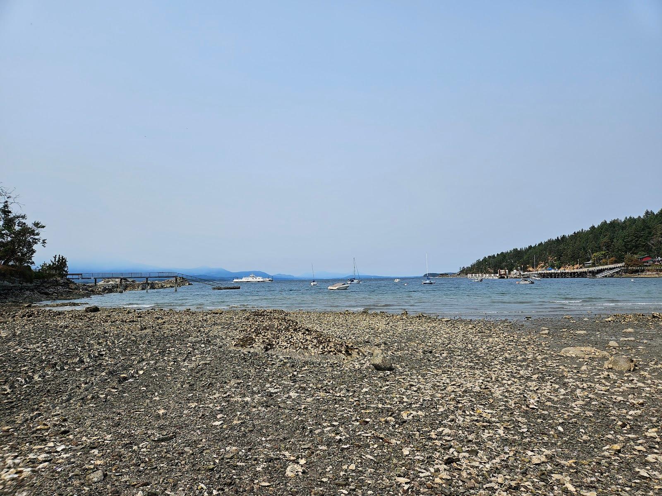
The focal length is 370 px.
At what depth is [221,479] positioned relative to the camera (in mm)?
6328

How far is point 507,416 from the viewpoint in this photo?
8938mm

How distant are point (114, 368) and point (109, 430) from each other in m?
5.29

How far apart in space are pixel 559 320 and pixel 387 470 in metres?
27.9

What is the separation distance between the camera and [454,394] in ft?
34.3

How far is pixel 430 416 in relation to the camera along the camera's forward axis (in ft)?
29.3

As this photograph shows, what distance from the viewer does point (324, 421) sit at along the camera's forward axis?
8.62 meters

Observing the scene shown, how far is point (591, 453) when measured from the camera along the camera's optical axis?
7180mm

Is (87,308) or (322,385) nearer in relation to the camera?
(322,385)

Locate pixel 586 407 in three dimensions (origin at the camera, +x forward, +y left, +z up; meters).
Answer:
(9.51, -6.54, -4.09)

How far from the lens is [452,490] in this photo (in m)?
6.04

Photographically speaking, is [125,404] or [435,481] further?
[125,404]

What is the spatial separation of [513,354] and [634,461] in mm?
9610

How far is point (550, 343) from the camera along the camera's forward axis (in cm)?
1905

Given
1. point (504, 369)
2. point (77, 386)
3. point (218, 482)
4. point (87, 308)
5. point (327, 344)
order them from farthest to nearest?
point (87, 308) → point (327, 344) → point (504, 369) → point (77, 386) → point (218, 482)

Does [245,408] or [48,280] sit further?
[48,280]

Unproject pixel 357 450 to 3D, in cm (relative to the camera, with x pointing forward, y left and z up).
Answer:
(731, -52, -399)

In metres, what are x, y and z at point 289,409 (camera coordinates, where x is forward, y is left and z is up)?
(9.42, 1.05, -4.10)

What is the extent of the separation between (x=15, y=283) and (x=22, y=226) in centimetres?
1106

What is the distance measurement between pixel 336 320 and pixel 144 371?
19.4 meters

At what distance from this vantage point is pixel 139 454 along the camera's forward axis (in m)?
7.14

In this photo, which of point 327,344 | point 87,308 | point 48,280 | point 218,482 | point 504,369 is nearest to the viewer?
point 218,482

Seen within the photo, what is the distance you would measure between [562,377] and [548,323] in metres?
17.0
